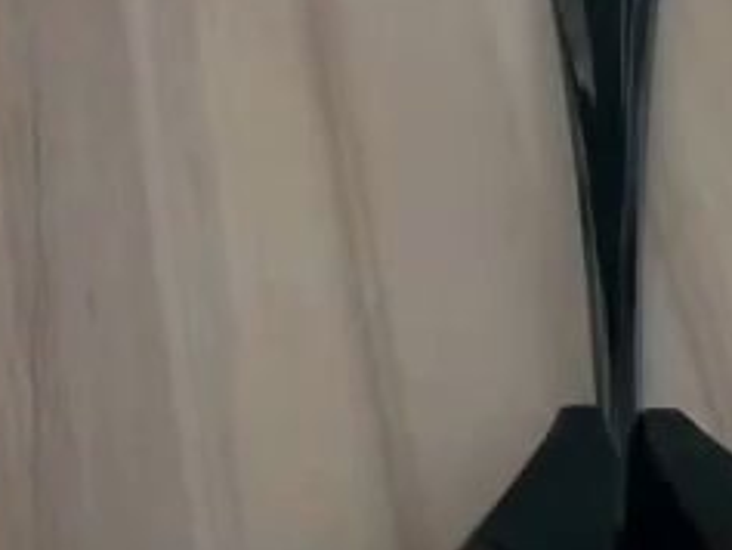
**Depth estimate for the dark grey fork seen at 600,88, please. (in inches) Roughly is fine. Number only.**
5

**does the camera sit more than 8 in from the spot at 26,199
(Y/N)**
N

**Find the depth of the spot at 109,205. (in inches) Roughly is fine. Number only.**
5

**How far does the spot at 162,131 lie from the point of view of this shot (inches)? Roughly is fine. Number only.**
5

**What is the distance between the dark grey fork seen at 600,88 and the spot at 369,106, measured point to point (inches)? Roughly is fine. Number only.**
1

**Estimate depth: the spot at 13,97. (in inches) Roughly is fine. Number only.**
5

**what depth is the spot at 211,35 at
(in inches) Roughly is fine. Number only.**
5

